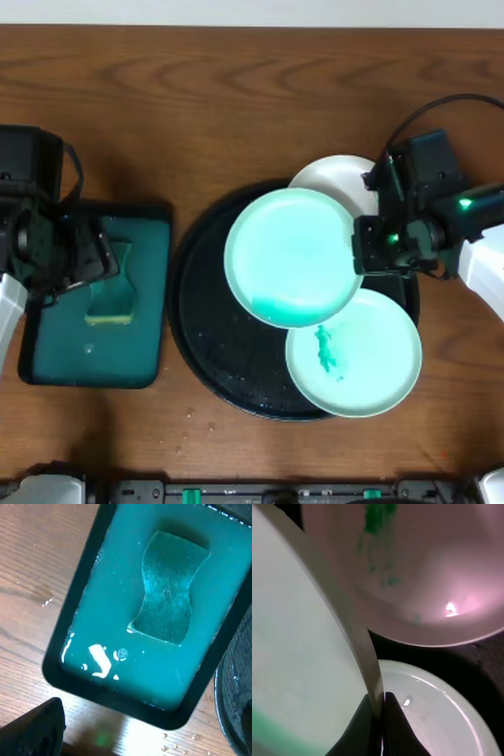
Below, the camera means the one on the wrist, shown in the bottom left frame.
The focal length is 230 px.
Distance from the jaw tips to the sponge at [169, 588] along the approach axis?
Roughly 17.9 centimeters.

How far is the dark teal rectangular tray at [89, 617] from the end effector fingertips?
Close to 21.0 centimeters.

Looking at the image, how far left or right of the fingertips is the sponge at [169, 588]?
About 1.8 centimeters right, I think.

